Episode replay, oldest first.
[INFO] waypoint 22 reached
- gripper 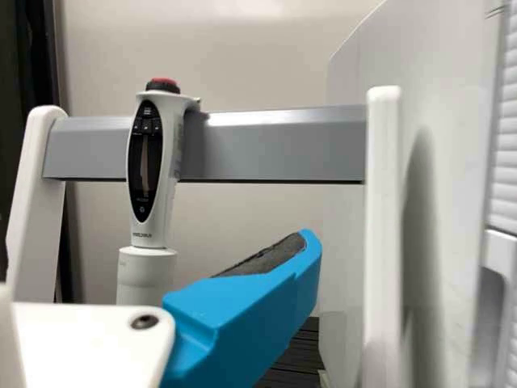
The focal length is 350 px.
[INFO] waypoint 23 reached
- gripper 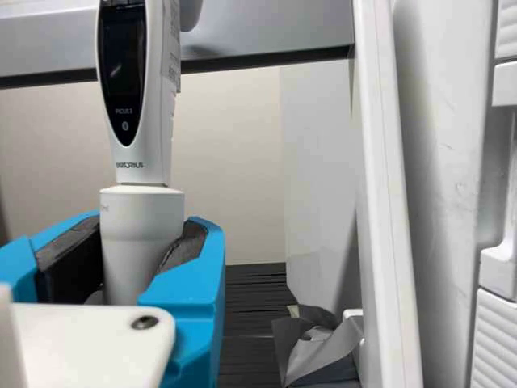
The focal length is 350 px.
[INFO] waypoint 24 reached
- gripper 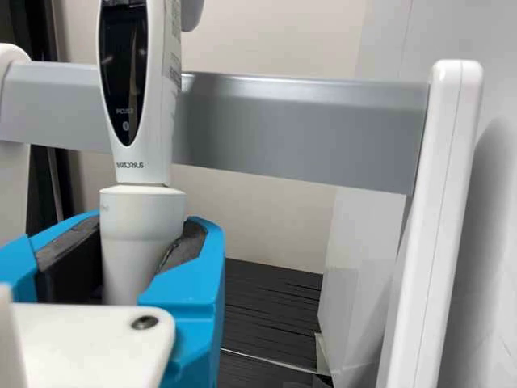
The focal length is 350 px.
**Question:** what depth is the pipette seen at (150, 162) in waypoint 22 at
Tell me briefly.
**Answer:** It's roughly 234 mm from the lens.

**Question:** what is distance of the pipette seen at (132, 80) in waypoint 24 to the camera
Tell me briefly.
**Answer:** About 109 mm.

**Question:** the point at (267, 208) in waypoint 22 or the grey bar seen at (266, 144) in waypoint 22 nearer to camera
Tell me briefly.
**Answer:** The grey bar seen at (266, 144) in waypoint 22, it seems.

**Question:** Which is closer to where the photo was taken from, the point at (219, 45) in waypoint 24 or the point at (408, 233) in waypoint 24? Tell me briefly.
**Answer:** Closer: the point at (408, 233) in waypoint 24

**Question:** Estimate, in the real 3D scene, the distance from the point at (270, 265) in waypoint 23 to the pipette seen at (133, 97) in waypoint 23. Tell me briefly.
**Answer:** 644 mm or so.

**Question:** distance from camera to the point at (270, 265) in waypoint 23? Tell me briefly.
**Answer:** Looks like 725 mm.

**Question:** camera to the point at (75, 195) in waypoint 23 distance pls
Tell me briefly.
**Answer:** It's roughly 938 mm from the lens.

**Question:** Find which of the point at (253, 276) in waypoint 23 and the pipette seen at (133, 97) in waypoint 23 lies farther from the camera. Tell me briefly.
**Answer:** The point at (253, 276) in waypoint 23.

